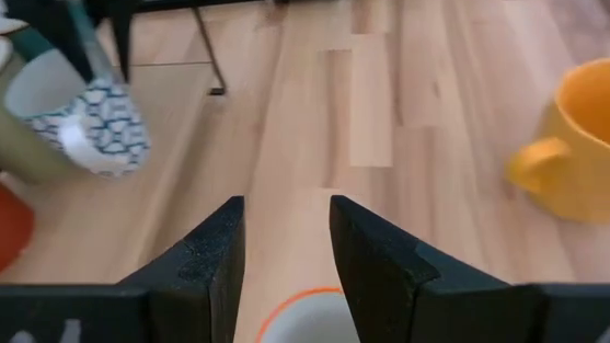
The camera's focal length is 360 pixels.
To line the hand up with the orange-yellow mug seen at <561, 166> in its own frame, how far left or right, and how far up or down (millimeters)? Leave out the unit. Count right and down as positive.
+195, +39

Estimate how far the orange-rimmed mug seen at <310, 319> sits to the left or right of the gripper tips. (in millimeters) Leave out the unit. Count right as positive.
+18

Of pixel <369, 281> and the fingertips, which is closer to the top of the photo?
the fingertips

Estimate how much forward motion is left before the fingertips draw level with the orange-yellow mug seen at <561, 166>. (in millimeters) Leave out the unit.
124

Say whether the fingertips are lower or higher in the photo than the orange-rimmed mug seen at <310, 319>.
higher

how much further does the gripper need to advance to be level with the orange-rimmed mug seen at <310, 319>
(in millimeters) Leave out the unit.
53

